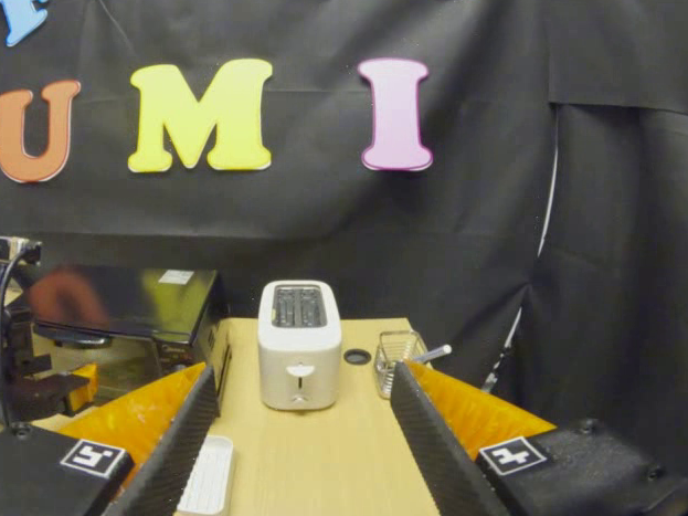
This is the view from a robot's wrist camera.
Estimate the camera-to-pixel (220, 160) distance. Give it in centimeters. 72.8 centimeters.
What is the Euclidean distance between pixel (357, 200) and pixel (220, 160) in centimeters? 32.5 centimeters or so.
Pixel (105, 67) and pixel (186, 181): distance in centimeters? 41.5 centimeters or so.
